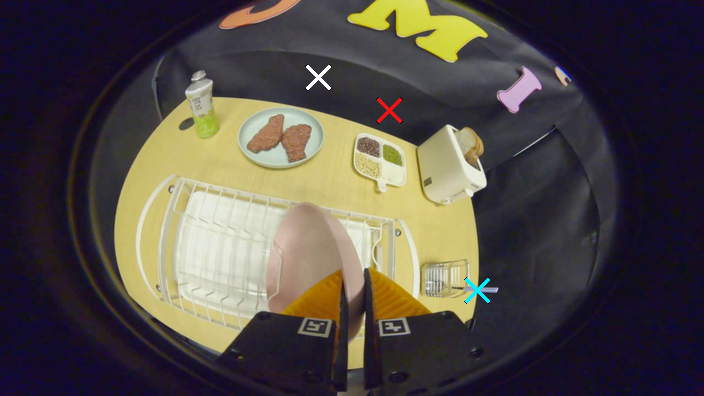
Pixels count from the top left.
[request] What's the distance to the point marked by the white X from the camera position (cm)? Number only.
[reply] 41.3
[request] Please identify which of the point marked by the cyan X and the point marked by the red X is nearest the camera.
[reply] point marked by the cyan X
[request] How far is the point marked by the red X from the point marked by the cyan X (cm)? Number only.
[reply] 68.5
